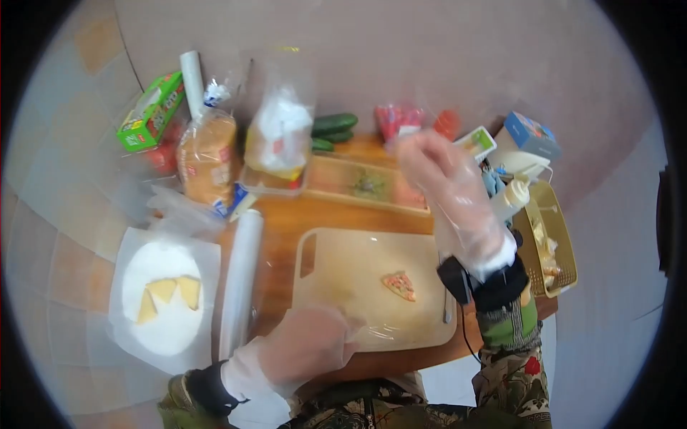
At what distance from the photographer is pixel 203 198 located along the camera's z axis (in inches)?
15.35

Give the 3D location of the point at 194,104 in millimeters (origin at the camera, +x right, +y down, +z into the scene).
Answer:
(-304, -249, 347)

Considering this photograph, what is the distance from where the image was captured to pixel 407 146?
0.193 metres

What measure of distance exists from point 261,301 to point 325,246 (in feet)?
0.535

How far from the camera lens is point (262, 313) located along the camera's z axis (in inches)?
13.74

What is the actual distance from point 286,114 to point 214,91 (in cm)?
14.7

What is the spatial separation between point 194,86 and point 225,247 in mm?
355

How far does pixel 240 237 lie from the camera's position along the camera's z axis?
37.8 centimetres

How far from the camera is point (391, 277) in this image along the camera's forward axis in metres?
0.400

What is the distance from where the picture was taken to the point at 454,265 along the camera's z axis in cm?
21.7

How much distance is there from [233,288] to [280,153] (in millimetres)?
251

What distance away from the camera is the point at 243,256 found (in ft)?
1.201

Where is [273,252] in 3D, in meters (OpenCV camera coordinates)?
(-0.121, 0.060, 0.401)

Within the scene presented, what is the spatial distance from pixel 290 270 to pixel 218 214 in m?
0.188

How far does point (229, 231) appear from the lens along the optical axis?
422 millimetres

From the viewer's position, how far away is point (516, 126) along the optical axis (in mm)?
403

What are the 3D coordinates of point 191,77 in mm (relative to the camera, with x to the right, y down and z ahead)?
(-307, -303, 310)

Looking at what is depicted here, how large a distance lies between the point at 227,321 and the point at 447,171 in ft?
1.280
